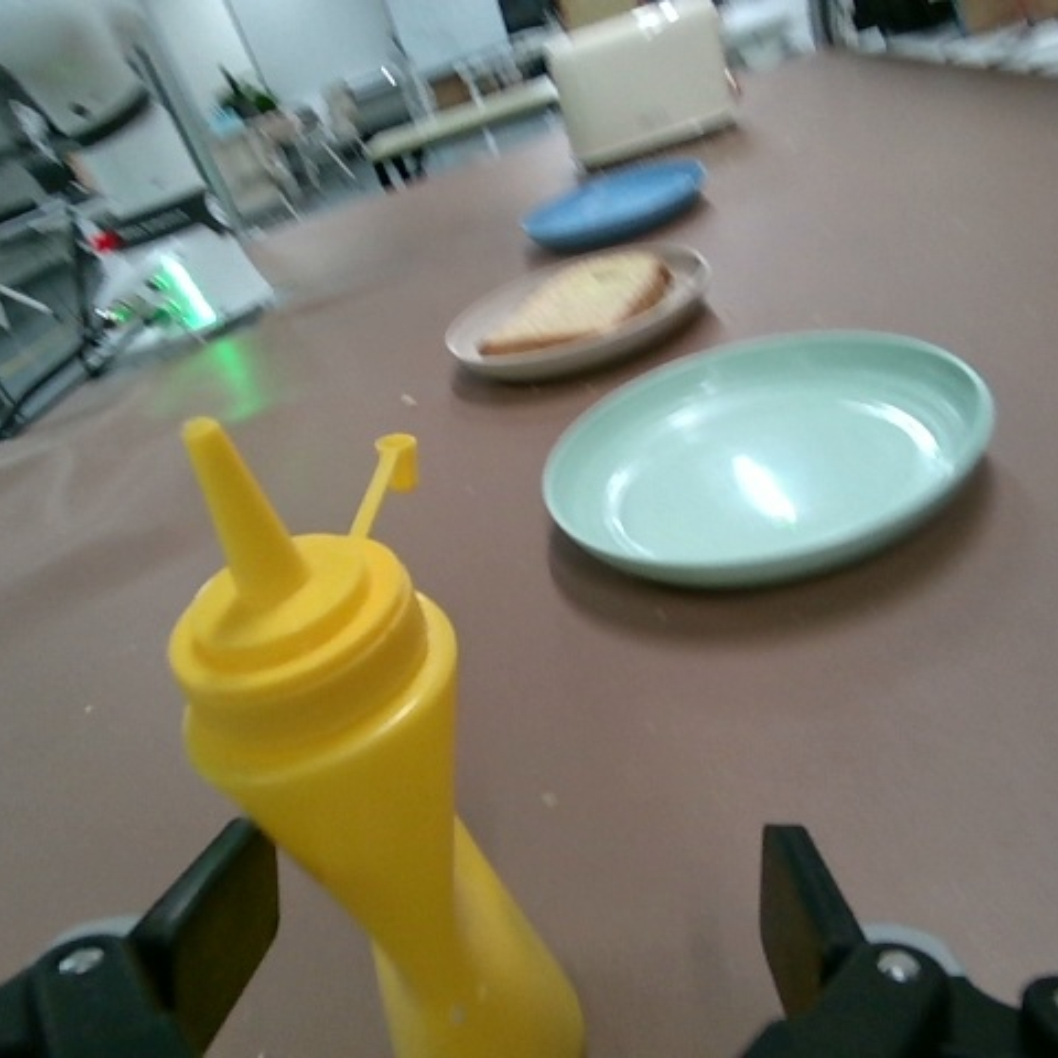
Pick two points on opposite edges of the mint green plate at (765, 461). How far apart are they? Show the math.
True size ≈ 19.2 cm
Edges: (548, 505), (993, 415)
Apparent size = √((993 − 548)² + (505 − 415)²) = 454 px
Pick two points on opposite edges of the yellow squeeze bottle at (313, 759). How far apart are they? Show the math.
True size ≈ 3.4 cm
Edges: (219, 787), (452, 719)
Apparent size = √((452 − 219)² + (787 − 719)²) = 243 px
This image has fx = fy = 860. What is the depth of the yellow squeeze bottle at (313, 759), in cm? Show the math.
Distance from the camera = focal length × true size ÷ apparent size = 860 × 3.4 ÷ 243 = 12.0 cm
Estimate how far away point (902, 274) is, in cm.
56.3
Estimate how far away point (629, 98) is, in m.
1.123
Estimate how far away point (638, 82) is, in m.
1.115
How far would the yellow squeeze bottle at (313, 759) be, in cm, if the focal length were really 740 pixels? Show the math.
Distance from the camera = focal length × true size ÷ apparent size = 740 × 3.4 ÷ 243 = 10.4 cm
